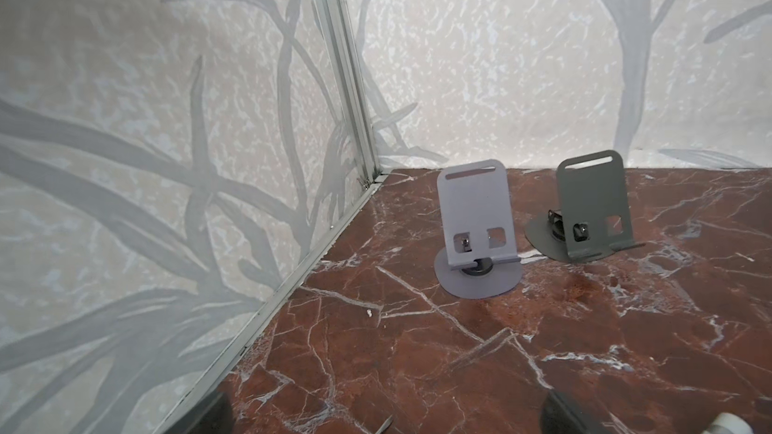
Input: what depth is the grey stand at (483, 194) at
(in centimetres)
Output: 26.6 centimeters
Input: Judging by the image, how wide do you think the grey stand at (483, 194) is, in centimetres?
Output: 5.8 centimeters
Input: What's the real length of the grey stand at (483, 194), longest dimension, in centimetres?
Output: 11.6 centimeters
